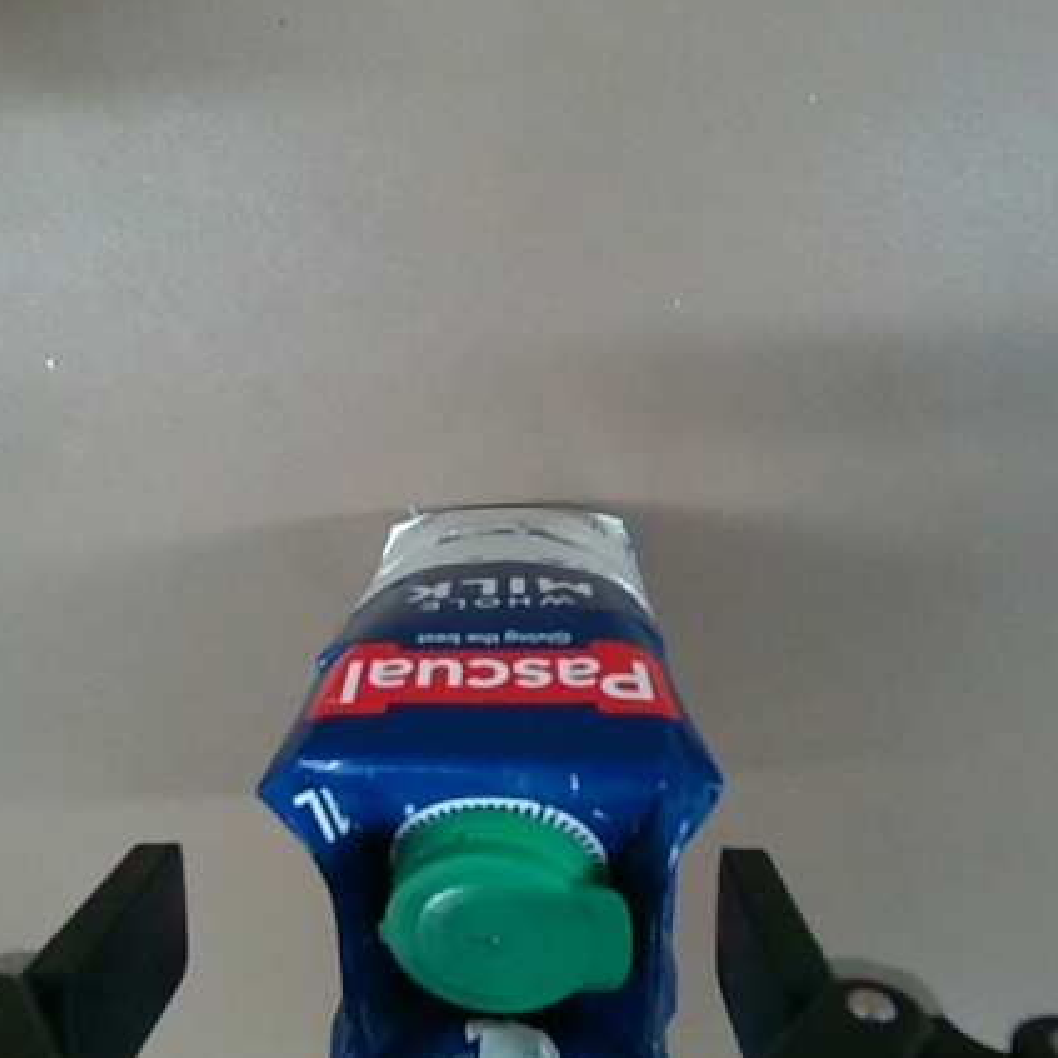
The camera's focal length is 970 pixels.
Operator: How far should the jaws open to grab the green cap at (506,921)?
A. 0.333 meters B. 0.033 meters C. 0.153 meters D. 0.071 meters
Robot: B
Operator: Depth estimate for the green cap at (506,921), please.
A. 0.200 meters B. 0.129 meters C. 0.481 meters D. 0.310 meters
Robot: B
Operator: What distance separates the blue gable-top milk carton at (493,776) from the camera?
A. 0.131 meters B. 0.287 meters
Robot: A
